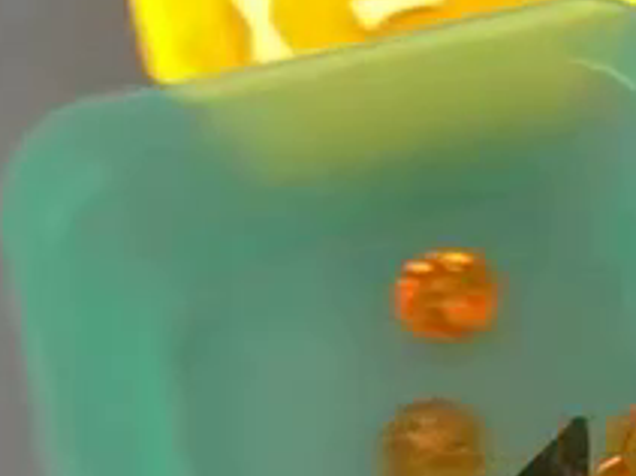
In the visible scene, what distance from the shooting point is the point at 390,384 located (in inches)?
9.01

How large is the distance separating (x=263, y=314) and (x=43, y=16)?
103mm

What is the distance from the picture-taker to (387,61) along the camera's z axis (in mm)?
198

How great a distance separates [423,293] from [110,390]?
68mm

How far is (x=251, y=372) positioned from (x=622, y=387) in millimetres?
86

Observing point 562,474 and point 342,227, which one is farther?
point 342,227

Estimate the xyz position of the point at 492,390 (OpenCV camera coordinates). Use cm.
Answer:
(4.1, 3.6, 22.5)

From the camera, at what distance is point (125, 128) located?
0.195 m

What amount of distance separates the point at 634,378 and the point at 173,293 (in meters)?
0.109

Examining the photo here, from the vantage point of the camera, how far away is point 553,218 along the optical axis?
0.784ft

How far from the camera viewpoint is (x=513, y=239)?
9.43 inches

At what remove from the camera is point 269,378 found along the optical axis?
233 mm

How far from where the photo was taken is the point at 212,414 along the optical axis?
0.230m

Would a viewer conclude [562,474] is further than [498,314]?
No

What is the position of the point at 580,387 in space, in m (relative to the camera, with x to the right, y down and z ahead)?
(0.061, 0.035, 0.223)

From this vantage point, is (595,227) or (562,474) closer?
(562,474)

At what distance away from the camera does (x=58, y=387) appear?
0.175 m

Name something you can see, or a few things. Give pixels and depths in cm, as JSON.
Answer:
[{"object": "teal bin", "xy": [73, 272], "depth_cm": 19.9}]
